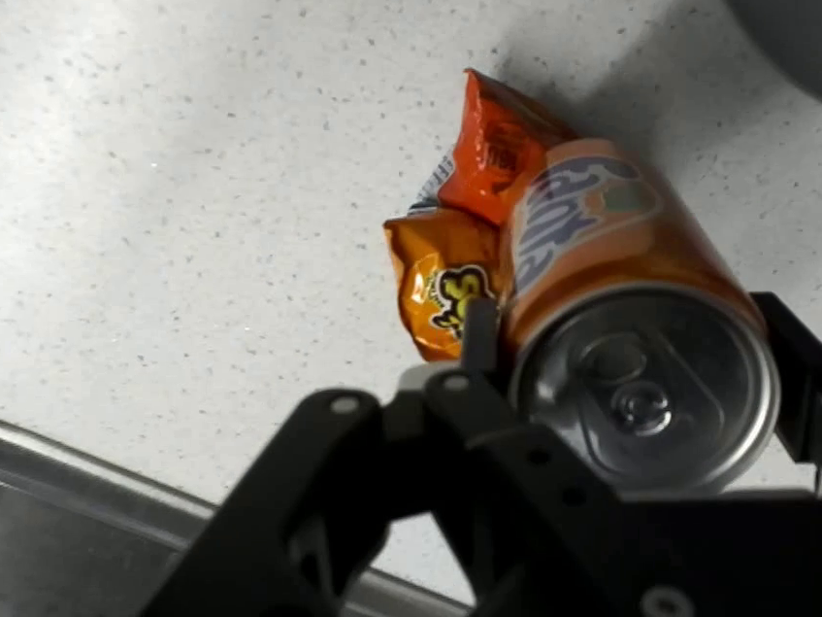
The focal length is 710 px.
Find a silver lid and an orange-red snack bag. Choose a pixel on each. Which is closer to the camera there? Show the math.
Silver lid: at (645, 377), depth ≈ 14.4 cm
Orange-red snack bag: at (511, 129), depth ≈ 24.6 cm
Comparison: 14.4 < 24.6
Closer to the camera: silver lid
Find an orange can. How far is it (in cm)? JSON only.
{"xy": [633, 322], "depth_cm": 14.1}
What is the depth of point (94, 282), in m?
0.315
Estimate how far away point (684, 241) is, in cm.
15.5
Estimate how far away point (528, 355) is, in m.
0.142
